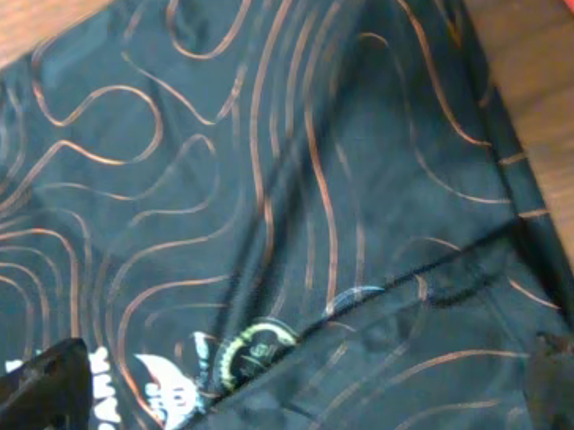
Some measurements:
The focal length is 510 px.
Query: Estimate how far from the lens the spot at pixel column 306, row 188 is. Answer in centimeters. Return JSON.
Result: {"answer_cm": 22.8}
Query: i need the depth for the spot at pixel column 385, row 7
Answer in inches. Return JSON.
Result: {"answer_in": 8.5}
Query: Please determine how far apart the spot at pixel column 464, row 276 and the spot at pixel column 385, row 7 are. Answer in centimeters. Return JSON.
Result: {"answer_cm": 11.9}
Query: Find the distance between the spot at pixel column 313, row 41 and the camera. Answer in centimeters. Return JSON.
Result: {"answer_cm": 22.8}
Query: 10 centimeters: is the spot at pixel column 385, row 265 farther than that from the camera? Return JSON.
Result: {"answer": true}
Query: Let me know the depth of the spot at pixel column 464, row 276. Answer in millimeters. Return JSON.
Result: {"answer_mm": 203}
